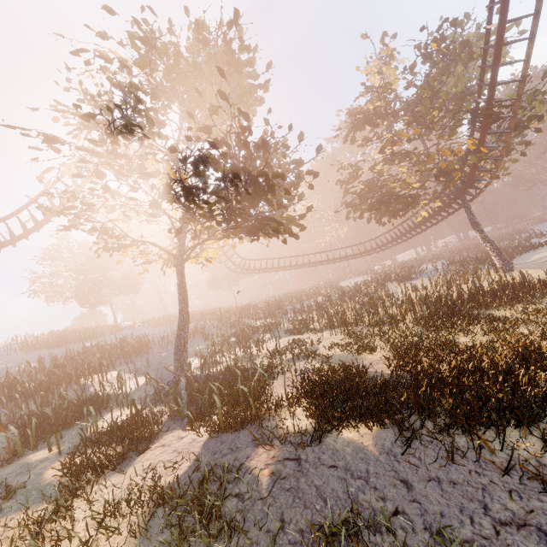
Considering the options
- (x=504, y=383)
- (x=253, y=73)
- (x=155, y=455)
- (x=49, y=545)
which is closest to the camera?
(x=49, y=545)

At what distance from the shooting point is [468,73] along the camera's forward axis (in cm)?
2017

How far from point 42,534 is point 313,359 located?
8645mm

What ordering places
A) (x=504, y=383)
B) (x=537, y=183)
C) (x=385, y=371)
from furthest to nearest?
(x=537, y=183)
(x=385, y=371)
(x=504, y=383)

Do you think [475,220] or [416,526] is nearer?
[416,526]

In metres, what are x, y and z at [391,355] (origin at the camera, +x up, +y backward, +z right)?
(-3.02, -10.11, 4.34)

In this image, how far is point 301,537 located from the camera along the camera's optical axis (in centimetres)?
381

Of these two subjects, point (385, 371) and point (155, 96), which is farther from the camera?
point (155, 96)

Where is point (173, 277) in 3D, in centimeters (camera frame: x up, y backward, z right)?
(-89, -6334, -2326)

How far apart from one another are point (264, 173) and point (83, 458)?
31.9 feet

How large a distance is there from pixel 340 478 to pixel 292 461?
1104 mm

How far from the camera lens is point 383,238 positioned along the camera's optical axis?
2569 inches

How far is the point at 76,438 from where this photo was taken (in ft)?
28.8

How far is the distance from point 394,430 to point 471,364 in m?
3.37

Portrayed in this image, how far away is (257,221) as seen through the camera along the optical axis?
12.3 m

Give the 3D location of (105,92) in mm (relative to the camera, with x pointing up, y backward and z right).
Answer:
(7374, -11156, -6851)

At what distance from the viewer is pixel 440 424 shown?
527cm

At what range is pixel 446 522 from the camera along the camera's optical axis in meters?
3.50

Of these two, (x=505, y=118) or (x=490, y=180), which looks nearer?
(x=505, y=118)

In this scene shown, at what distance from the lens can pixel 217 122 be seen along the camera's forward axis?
1336 cm

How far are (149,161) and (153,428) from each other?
817 centimetres

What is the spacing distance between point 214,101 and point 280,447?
13862 mm

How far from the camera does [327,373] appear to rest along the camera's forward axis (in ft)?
31.6
